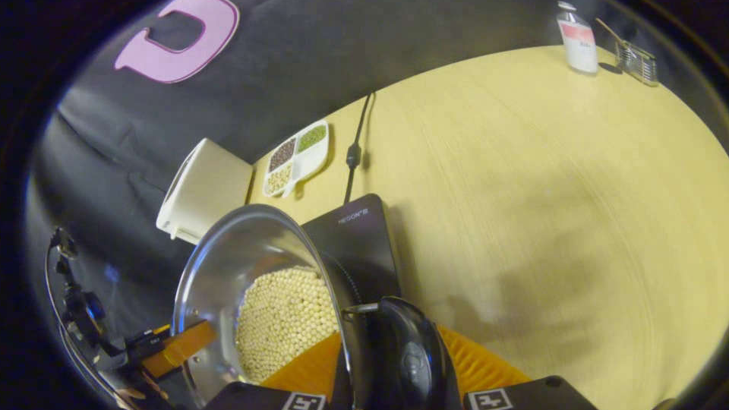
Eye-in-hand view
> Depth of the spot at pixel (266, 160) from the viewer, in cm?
53.3cm
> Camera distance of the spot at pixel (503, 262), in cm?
18.9cm
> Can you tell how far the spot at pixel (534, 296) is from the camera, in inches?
6.2in
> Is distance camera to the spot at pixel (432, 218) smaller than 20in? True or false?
True
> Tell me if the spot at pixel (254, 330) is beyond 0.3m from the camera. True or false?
False
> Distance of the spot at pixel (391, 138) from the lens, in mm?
360mm
